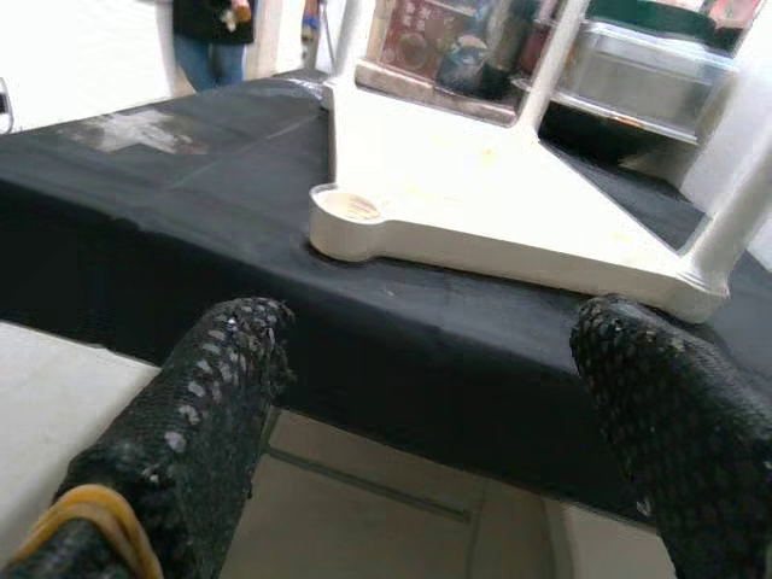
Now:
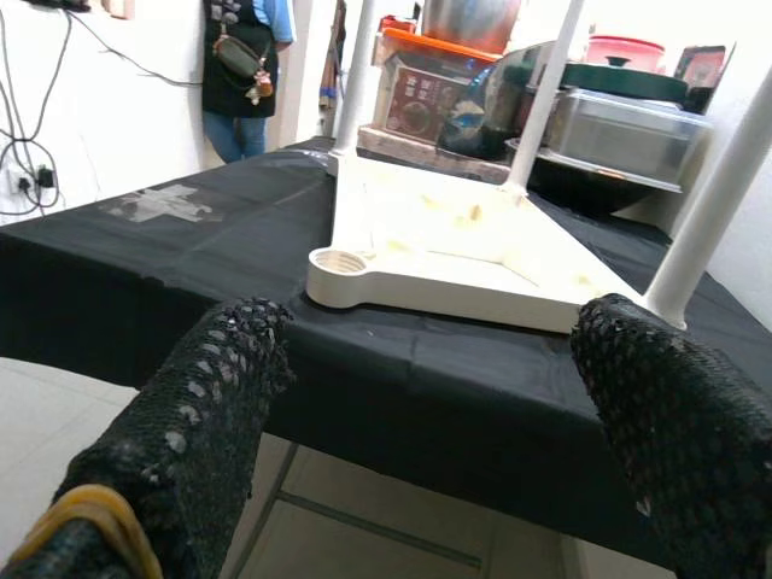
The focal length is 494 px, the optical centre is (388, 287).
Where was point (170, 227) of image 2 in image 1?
[145, 159]
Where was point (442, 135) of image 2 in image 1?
[440, 72]
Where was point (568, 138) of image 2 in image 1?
[583, 78]
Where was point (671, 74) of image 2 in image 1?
[696, 10]
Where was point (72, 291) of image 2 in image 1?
[26, 232]
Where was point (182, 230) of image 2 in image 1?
[159, 164]
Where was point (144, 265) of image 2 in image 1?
[114, 204]
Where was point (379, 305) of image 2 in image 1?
[397, 260]
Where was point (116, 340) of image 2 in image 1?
[83, 293]
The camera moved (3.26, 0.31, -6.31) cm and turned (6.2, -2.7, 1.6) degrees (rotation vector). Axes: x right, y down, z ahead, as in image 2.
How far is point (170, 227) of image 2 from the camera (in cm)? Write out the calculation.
In image 1: (145, 159)
Lens distortion: small
With the camera's turn undone = (145, 159) rotated by (-6.2, 2.7, -1.6) degrees = (175, 223)
Disparity in x = 175 - 170 = 5 px, too small to triangulate
Depth by eye ≈ 53.4 cm
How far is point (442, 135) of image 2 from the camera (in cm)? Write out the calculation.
In image 1: (440, 72)
Lens distortion: small
With the camera's turn undone = (440, 72) rotated by (-6.2, 2.7, -1.6) degrees = (456, 130)
Disparity in x = 456 - 442 = 14 px
Pixels from centre = 456 - 388 = 68 px
Depth = (focal length × move right - pixels from centre × move ahead) / disparity = (494 × 3.26 - 68 × (-6.31)) / 14 = (1610.44 - (-429.08)) / 14 = 2039.52 / 14 = 145.7 cm
